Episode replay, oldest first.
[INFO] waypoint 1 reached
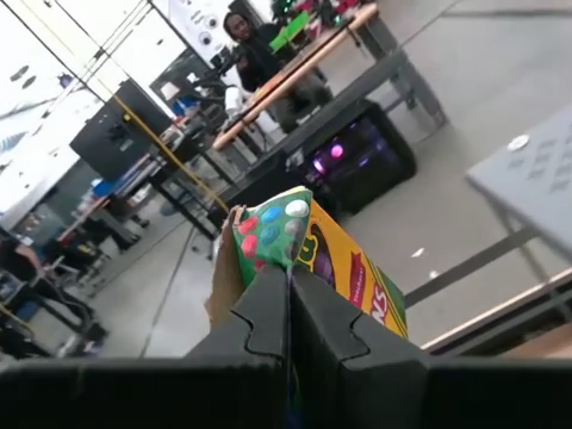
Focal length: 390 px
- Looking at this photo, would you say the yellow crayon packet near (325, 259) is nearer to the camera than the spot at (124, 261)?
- Yes.
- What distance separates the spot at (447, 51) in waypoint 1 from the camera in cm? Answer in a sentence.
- The depth is 325 cm.
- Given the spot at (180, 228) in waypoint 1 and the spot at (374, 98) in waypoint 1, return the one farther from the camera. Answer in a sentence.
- The spot at (180, 228) in waypoint 1, it's more distant.
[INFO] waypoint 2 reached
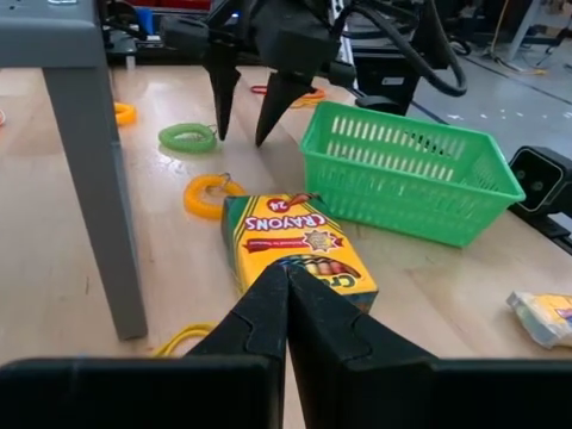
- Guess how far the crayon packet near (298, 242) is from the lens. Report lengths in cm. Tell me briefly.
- Roughly 24 cm.
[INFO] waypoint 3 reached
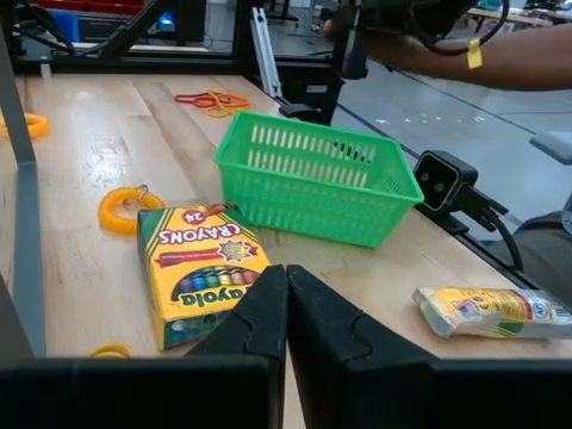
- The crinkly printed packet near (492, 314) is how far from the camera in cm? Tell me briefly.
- About 25 cm.
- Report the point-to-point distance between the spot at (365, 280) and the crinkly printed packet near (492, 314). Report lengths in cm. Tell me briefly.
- Roughly 8 cm in a straight line.
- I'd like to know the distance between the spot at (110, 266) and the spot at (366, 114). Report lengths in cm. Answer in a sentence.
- The distance is about 326 cm.
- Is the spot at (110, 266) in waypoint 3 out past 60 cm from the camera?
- No.
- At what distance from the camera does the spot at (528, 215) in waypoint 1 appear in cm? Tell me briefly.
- About 18 cm.
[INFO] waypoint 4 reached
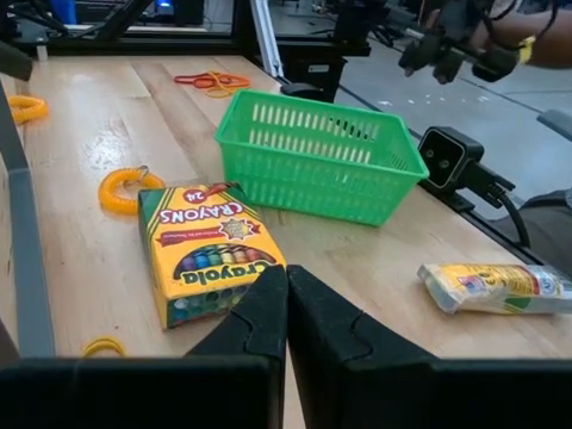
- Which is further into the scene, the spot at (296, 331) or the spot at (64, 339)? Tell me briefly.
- The spot at (64, 339), by depth.
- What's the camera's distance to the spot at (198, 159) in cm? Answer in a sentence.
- It's about 35 cm away.
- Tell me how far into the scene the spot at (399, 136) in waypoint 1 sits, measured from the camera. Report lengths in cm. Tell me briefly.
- 225 cm or so.
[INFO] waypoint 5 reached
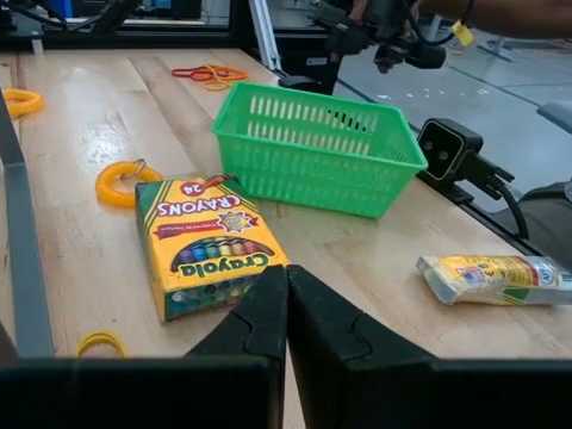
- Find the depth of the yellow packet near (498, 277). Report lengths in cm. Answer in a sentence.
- I'd say 25 cm.
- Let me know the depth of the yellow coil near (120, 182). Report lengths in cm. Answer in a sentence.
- The depth is 29 cm.
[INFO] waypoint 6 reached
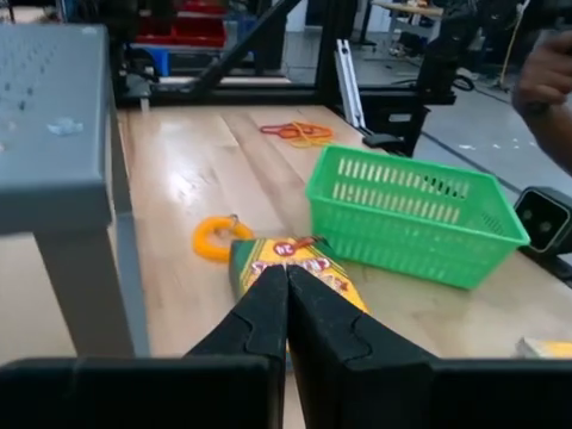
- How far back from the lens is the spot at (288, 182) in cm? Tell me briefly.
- 42 cm.
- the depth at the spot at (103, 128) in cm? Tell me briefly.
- 10 cm or so.
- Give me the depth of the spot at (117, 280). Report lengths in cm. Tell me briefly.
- Approximately 9 cm.
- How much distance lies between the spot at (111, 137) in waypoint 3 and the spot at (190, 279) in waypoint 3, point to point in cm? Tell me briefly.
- 25 cm or so.
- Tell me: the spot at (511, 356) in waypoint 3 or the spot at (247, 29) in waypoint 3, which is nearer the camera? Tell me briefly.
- Closer: the spot at (511, 356) in waypoint 3
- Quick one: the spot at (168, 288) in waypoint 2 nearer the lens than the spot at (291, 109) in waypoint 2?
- Yes.
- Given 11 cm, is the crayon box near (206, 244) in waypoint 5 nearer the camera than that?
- No.
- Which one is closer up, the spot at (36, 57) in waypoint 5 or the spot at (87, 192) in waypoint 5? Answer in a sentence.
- I'd say the spot at (87, 192) in waypoint 5.
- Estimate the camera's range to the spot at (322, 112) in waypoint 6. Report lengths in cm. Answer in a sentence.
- It's roughly 66 cm from the lens.
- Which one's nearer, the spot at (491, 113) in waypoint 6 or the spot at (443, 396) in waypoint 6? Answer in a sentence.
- The spot at (443, 396) in waypoint 6 is the nearer one.
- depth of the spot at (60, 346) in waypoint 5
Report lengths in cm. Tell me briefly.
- Maybe 18 cm.
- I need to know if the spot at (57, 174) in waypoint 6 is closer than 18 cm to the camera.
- Yes.
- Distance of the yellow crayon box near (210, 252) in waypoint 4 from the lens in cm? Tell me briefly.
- About 22 cm.
